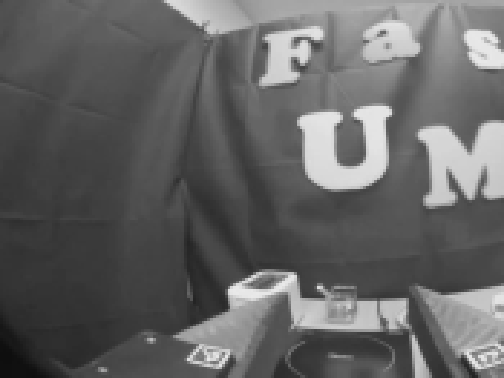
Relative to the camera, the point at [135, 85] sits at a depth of 39.4 inches.
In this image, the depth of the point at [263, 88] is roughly 44.5 inches.
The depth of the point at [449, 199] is 29.3 inches.
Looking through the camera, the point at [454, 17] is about 29.1 inches away.
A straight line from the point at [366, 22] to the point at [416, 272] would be 49.3 inches long.
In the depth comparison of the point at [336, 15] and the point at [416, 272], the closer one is the point at [416, 272].
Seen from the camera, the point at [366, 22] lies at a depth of 37.7 inches.
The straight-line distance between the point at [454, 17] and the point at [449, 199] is 38.8 inches.
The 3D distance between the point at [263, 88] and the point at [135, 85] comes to 22.7 inches.
